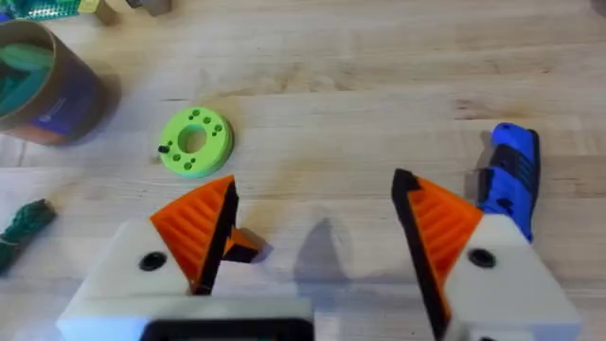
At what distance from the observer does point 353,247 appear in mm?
379

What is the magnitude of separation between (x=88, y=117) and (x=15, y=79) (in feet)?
0.299

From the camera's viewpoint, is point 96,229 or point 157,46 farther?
point 157,46

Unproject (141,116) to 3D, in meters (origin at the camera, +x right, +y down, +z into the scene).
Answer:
(-0.226, -0.066, 0.471)

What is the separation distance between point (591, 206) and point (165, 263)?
0.417 metres

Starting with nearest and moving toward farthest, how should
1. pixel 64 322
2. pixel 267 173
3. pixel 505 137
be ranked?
pixel 64 322, pixel 505 137, pixel 267 173

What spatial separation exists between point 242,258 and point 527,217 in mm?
284

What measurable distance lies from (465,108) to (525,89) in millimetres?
72

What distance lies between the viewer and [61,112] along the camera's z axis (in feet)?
1.341

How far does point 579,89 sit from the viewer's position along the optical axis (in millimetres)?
394

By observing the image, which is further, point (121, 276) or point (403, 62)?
point (403, 62)

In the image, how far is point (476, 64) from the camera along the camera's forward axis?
0.421m

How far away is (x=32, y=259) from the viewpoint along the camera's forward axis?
0.431 m

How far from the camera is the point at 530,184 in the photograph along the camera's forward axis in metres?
0.340

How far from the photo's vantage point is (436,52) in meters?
0.434

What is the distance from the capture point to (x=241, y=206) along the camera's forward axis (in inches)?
16.21

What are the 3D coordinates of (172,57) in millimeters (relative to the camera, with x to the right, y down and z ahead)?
(-192, -155, 493)

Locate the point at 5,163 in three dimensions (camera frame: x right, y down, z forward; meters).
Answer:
(-0.420, -0.003, 0.481)

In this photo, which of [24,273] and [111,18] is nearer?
[24,273]

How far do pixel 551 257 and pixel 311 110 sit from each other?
30.4cm

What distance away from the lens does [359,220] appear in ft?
1.269

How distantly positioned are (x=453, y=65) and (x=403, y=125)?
10.0 centimetres

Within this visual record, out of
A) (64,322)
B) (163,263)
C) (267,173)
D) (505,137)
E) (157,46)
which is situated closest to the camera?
(64,322)
